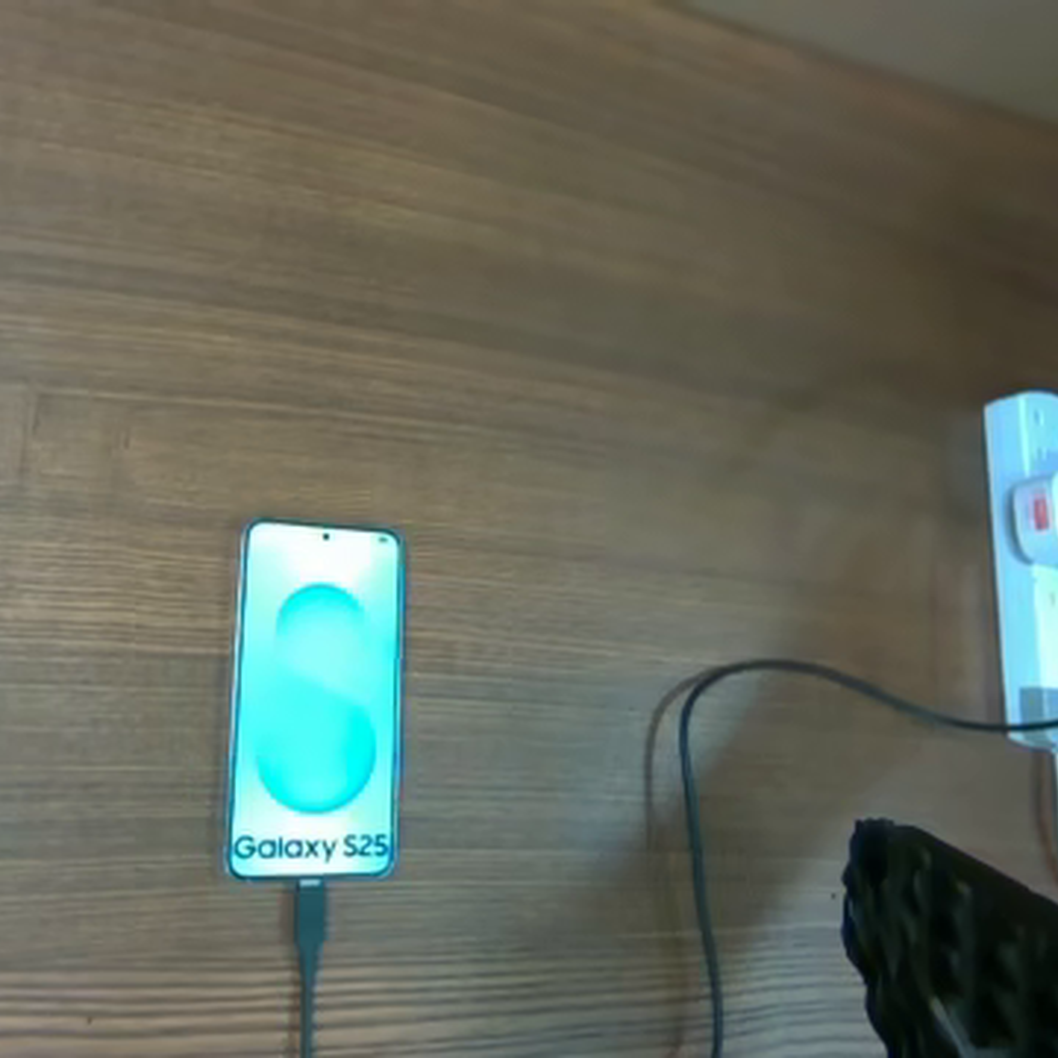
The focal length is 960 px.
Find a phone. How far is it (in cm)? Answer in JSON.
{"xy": [315, 724], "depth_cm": 39.7}
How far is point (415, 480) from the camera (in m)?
0.440
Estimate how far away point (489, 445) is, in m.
0.456
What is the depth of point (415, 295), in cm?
45.7
